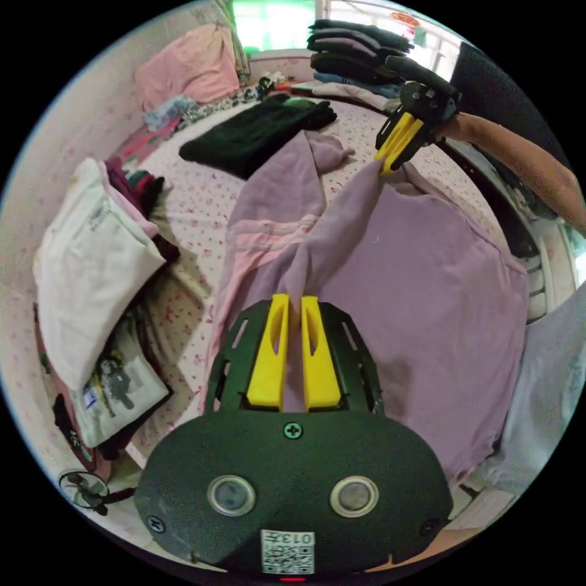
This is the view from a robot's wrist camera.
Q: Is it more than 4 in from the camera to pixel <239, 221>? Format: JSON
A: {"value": true}
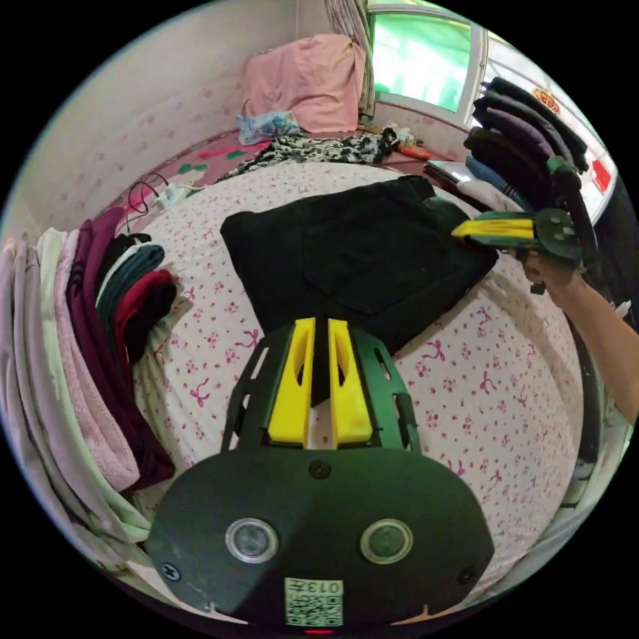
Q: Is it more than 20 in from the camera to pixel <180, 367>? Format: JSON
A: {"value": false}
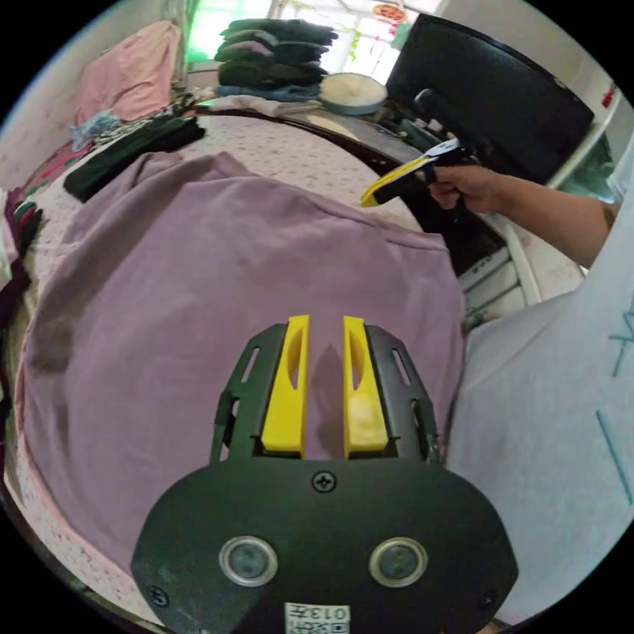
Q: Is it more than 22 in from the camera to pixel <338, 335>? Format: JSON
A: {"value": false}
